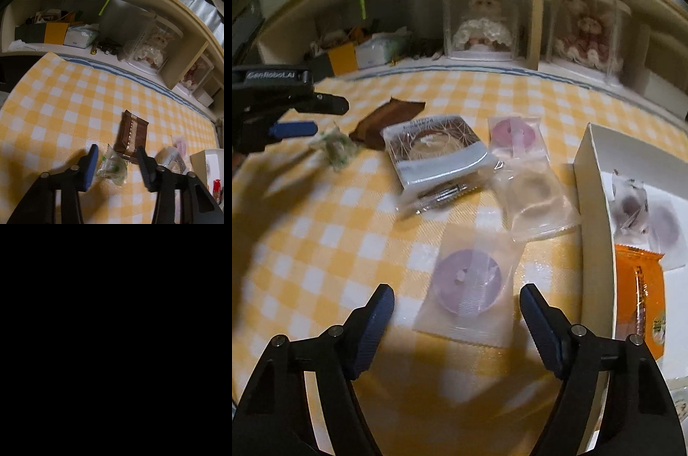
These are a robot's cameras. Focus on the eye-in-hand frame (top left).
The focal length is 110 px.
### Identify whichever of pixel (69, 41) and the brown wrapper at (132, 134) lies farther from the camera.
That's pixel (69, 41).

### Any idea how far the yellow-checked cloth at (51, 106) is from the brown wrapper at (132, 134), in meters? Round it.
approx 0.14 meters

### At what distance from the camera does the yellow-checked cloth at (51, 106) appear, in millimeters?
The depth is 157 millimeters.

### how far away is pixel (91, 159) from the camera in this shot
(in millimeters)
It's roughly 92 millimeters from the lens.

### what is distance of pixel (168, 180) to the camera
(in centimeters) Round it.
Depth: 6 centimeters.

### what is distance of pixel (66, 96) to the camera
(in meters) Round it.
Roughly 0.18 meters from the viewpoint.

